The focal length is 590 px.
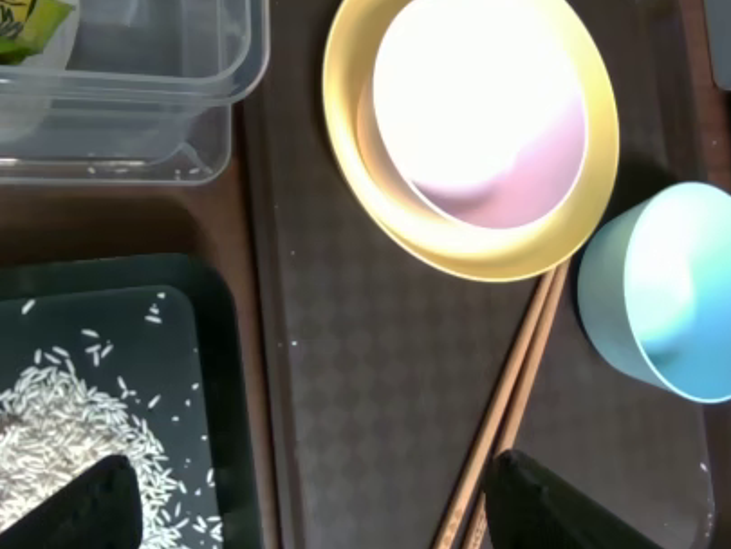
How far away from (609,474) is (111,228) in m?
0.308

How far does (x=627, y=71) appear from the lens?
394 millimetres

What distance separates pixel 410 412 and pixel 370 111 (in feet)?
0.495

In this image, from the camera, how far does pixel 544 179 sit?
0.342 meters

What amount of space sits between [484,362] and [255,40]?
0.700 feet

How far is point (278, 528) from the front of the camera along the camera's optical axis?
0.269m

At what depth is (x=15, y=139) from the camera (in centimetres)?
21.9

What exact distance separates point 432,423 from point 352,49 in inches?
7.73

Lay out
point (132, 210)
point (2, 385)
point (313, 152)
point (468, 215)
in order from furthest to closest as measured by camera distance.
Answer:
point (468, 215), point (313, 152), point (132, 210), point (2, 385)

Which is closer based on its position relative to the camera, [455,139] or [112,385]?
[112,385]

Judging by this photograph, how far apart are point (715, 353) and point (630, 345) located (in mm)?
83

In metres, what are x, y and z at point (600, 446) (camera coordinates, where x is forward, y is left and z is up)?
(0.355, -0.135, -0.101)

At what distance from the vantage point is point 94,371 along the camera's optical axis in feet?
0.788

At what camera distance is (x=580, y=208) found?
1.126 feet

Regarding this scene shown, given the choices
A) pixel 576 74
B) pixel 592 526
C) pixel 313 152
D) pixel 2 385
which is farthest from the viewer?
pixel 576 74

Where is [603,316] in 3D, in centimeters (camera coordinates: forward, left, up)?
(32.7, -12.6, -2.3)

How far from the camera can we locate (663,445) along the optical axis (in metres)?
0.377

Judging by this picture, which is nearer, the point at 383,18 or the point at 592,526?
the point at 592,526

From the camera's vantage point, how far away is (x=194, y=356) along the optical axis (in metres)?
0.260

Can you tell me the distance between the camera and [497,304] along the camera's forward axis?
1.094 feet

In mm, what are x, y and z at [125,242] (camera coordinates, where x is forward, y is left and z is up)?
(251, 107, 14)

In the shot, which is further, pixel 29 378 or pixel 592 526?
pixel 29 378

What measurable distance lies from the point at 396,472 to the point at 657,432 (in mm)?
181
